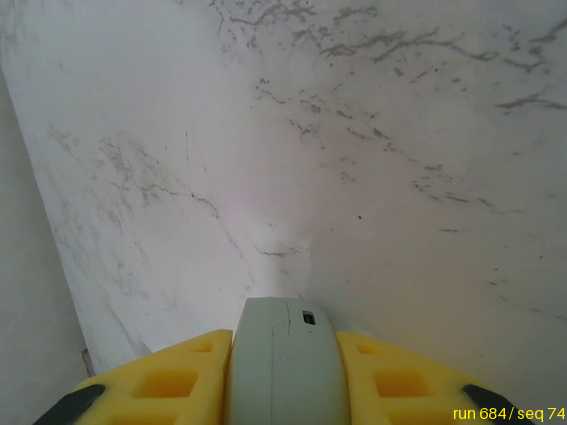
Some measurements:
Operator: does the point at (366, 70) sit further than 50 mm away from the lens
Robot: Yes
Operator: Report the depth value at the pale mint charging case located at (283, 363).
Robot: Approx. 72 mm
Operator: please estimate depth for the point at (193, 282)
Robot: Approx. 178 mm
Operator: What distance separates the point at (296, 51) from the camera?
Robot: Approx. 91 mm
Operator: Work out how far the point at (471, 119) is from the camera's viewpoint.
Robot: Approx. 66 mm
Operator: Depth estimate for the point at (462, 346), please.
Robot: Approx. 80 mm
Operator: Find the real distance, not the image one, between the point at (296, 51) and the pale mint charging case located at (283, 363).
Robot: Approx. 76 mm
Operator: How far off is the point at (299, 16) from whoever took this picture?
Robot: Approx. 87 mm
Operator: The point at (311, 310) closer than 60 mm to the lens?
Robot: No
